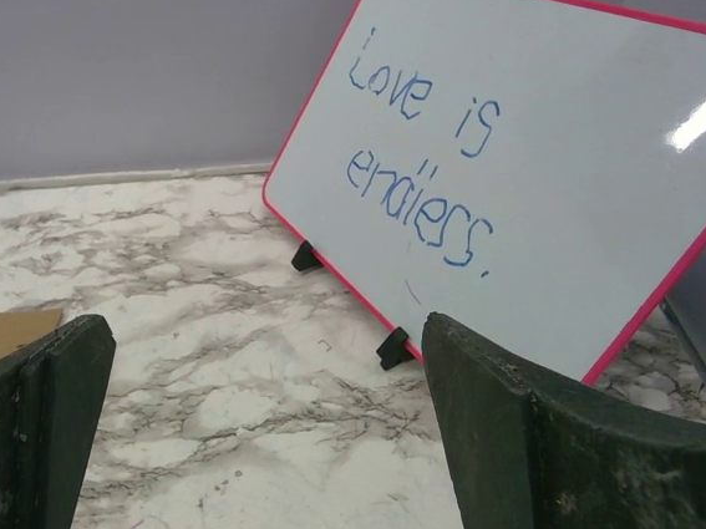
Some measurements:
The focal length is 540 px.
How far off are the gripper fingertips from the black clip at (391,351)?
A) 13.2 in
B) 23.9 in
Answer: A
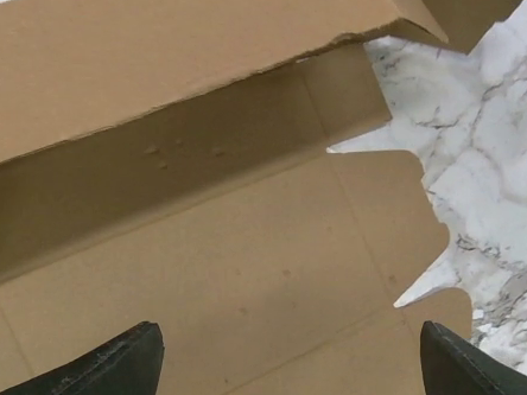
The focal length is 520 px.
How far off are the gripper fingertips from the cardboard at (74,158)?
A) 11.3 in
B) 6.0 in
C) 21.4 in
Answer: B
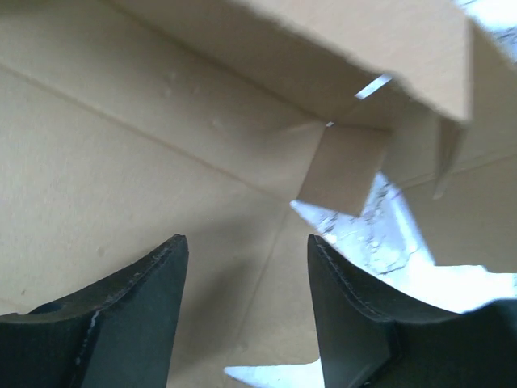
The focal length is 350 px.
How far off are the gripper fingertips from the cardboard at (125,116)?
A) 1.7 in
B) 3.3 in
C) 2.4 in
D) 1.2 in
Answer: B
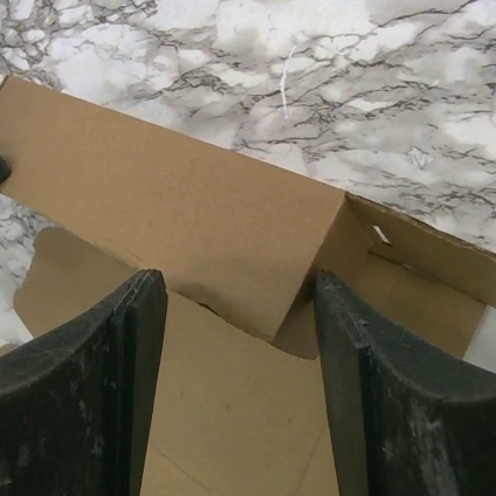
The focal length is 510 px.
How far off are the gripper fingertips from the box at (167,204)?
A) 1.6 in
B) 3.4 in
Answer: A
